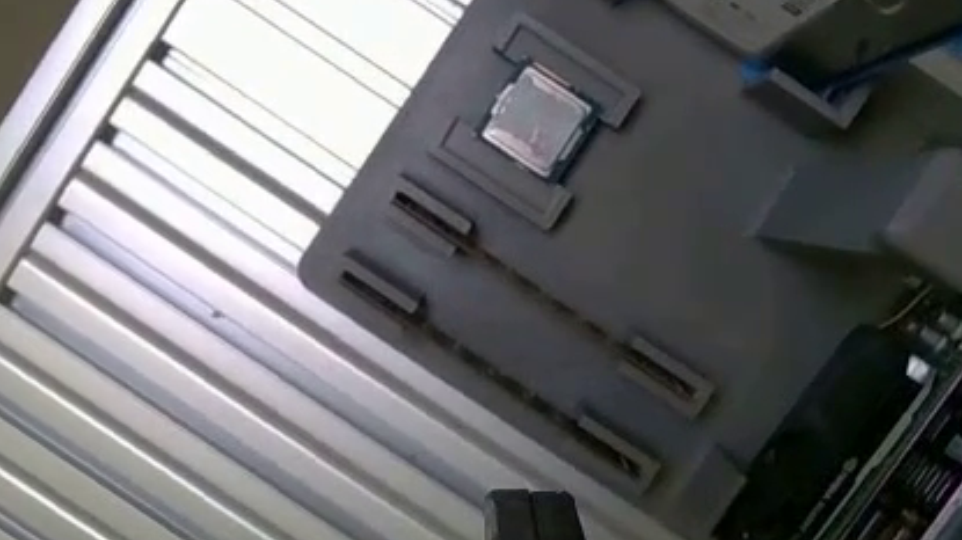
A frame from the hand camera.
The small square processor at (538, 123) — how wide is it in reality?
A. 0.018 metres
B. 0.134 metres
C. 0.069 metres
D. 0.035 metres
D

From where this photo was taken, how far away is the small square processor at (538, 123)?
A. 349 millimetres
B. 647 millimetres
A

